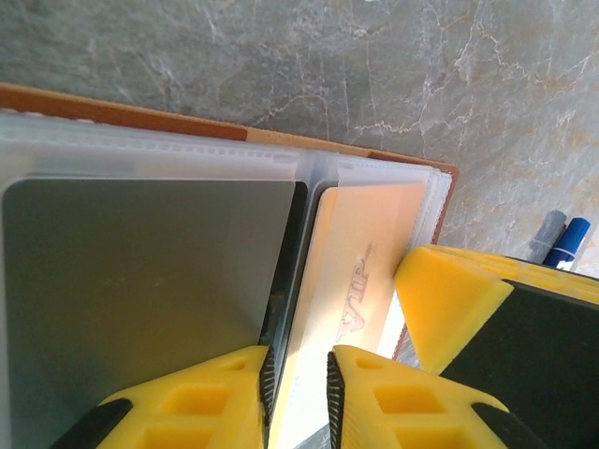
| in-plane offset from the tool axis to the dark card at [140, 280] | Left: 2.7 cm, then up: 3.6 cm |
